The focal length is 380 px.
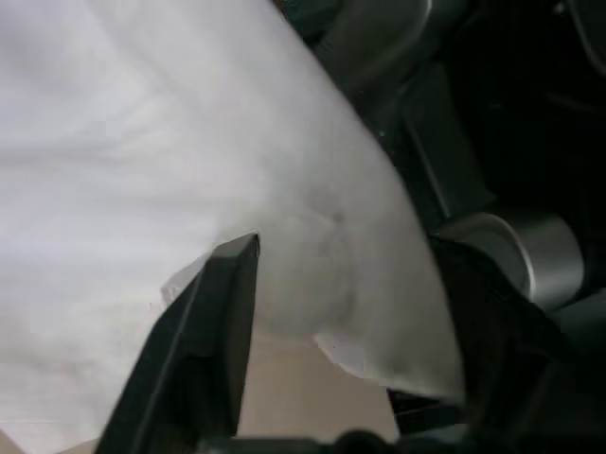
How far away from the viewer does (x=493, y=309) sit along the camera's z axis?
0.219 ft

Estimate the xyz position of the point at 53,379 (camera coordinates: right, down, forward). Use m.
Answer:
(-0.101, 0.063, 0.151)

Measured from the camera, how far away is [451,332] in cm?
7.3

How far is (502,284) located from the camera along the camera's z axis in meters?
0.071

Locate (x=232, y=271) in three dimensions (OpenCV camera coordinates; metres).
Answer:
(-0.013, 0.009, 0.074)

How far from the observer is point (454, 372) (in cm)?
7.1

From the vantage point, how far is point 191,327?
0.212 feet

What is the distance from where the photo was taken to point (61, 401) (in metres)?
0.151

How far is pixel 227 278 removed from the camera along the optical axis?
0.239 ft

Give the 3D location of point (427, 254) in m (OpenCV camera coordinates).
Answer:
(0.027, 0.006, 0.079)

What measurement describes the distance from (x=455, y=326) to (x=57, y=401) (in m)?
0.162

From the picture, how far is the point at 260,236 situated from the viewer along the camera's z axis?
10.5 cm

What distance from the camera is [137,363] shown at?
0.062m
